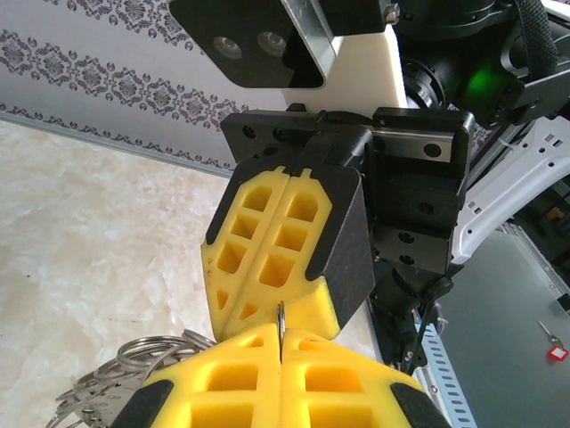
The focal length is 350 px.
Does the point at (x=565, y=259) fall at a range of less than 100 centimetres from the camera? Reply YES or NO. NO
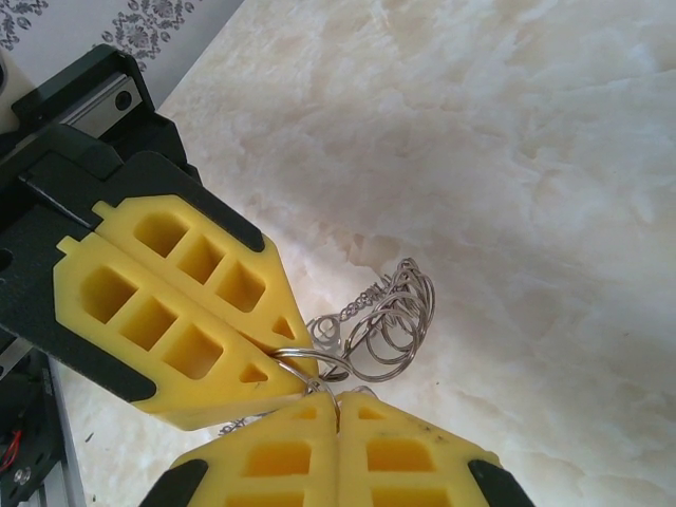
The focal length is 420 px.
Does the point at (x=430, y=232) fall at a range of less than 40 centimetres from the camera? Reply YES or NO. YES
